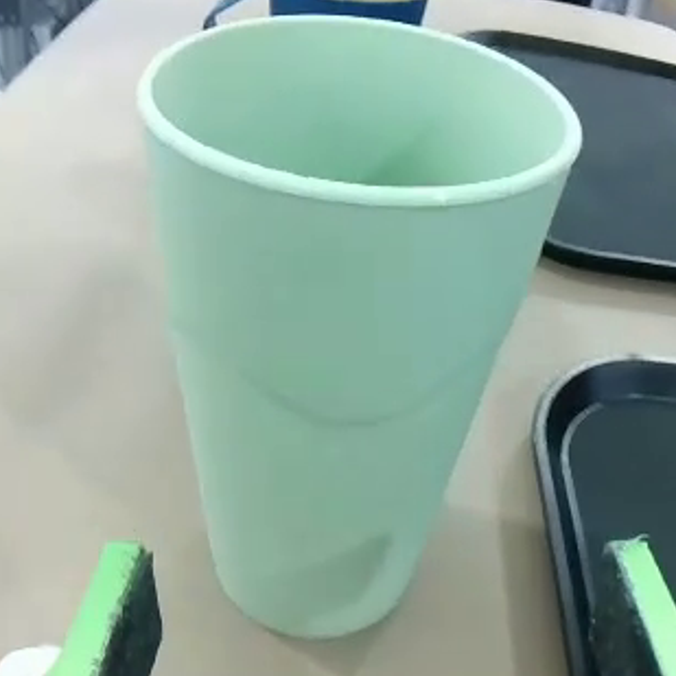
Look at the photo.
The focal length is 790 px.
(1) How wide does the mint-green tumbler at (342,307) measure? Roughly is fine. Tell me briefly.
Solution: About 7 centimeters, judging by the image.
(2) Looking at this photo, what's the depth of the mint-green tumbler at (342,307)? Roughly is fine. Tell me briefly.
Solution: Around 13 centimeters.
